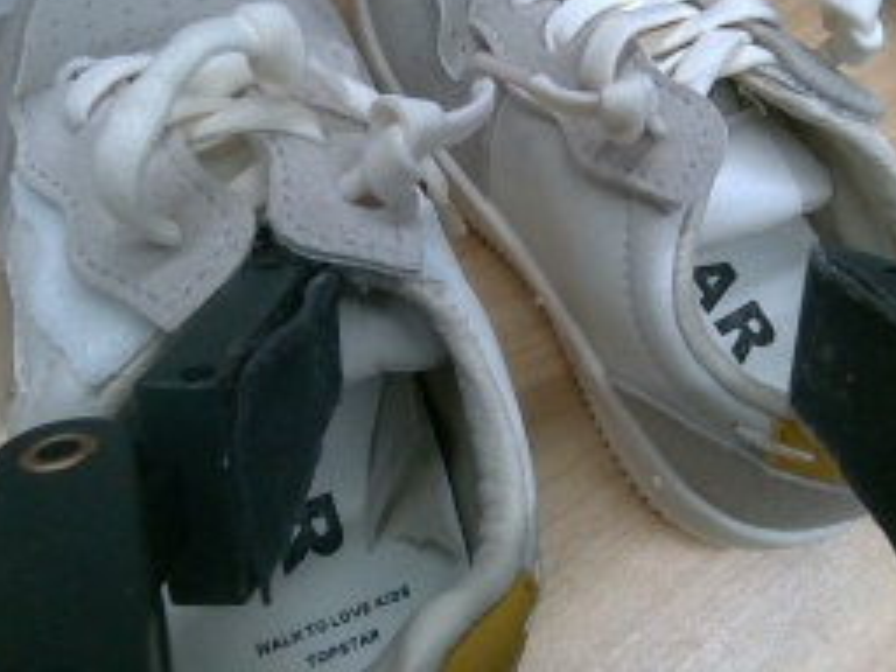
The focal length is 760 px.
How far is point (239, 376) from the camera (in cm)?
7.0
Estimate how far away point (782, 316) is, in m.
0.154
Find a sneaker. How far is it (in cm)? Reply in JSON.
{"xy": [680, 155], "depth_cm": 11.8}
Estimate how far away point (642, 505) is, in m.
0.155
